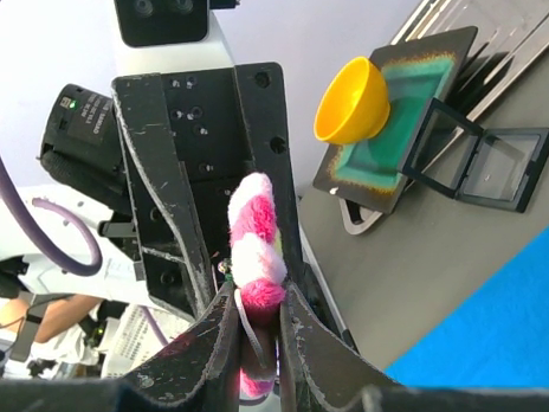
Operator: What's the distance between the black hinged case at <488, 166> and pixel <465, 216>?
Robot: 47 millimetres
Operator: What's the distance between pixel <124, 276> and the brooch at <253, 242>?
Robot: 379 millimetres
Operator: What's the distance between pixel <231, 50> and pixel <389, 207>?
Robot: 371 millimetres
Operator: What's the distance between pixel <530, 341> and pixel <493, 134>?
Robot: 188 millimetres
Operator: The brooch at <253, 242> vs the black hinged case at <488, 166>: is the first one nearer the camera?
Robot: yes
